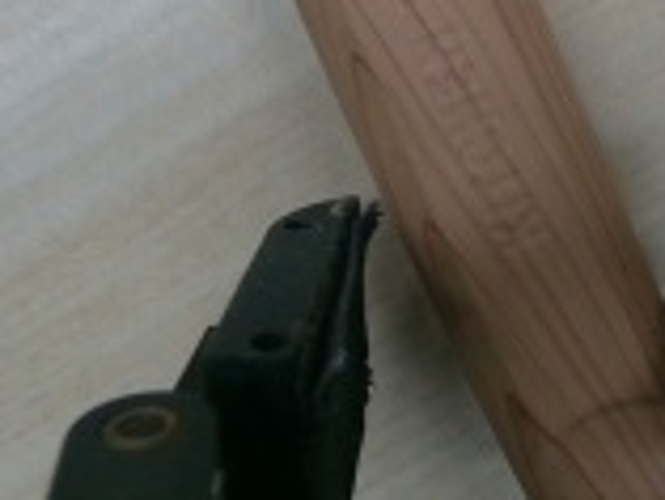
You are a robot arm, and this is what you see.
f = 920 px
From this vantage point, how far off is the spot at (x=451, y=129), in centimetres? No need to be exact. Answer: About 9 cm.
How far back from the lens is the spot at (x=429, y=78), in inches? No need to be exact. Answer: The depth is 4 in.
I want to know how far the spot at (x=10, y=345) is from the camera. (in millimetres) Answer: Approximately 130 mm.
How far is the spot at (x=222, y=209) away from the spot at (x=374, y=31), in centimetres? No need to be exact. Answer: My estimate is 4 cm.
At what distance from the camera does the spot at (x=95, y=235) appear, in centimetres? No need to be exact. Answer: 13 cm or so.
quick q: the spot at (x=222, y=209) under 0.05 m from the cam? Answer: no
